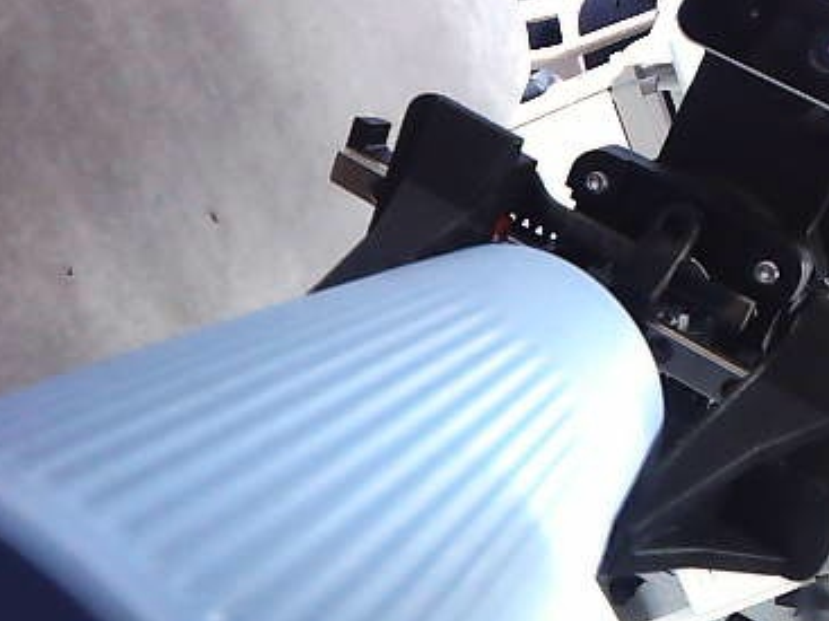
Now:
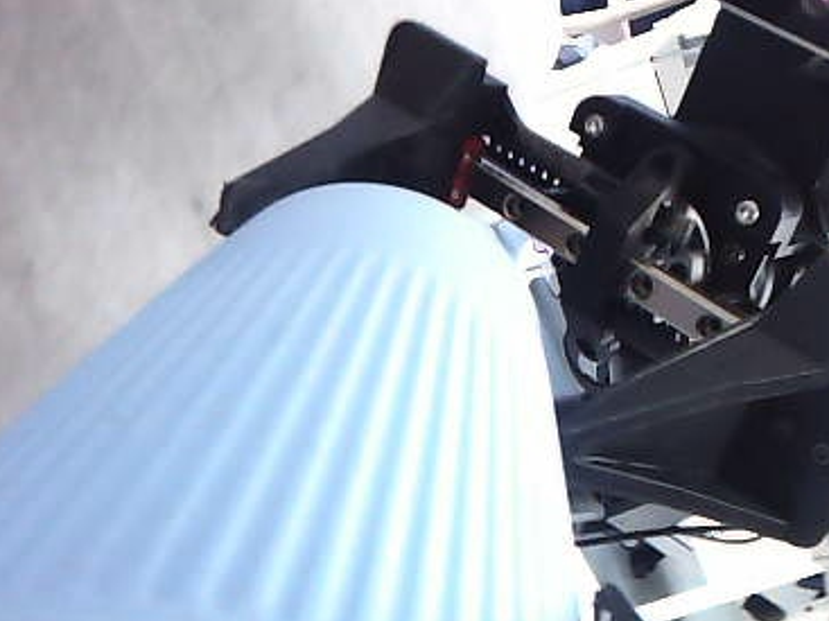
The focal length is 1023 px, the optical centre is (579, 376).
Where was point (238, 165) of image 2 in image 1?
[250, 182]
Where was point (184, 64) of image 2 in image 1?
[194, 85]
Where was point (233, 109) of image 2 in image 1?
[240, 127]
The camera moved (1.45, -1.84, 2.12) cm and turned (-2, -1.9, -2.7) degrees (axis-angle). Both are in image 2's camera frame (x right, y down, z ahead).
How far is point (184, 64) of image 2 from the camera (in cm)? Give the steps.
In image 1: (194, 85)
Lens distortion: small
Corrected for the turn = (194, 85) rotated by (2, 1.9, 2.7) degrees = (243, 33)
Shift in x = 243 − 184 = 59 px
Pixels from centre = 243 − 579 = -336 px
Depth = (focal length × move right − pixels from centre × move ahead) ÷ shift = (1023 × 1.45 − (-336) × 2.12) ÷ 59 = (1483.35 − (-712.32)) ÷ 59 = 2195.67 ÷ 59 = 37.2 cm
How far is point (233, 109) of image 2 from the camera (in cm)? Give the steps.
In image 1: (240, 127)
Lens distortion: small
Corrected for the turn = (240, 127) rotated by (2, 1.9, 2.7) degrees = (287, 77)
Shift in x = 287 − 233 = 54 px
Pixels from centre = 287 − 579 = -292 px
Depth = (focal length × move right − pixels from centre × move ahead) ÷ shift = (1023 × 1.45 − (-292) × 2.12) ÷ 54 = (1483.35 − (-619.04)) ÷ 54 = 2102.39 ÷ 54 = 38.9 cm
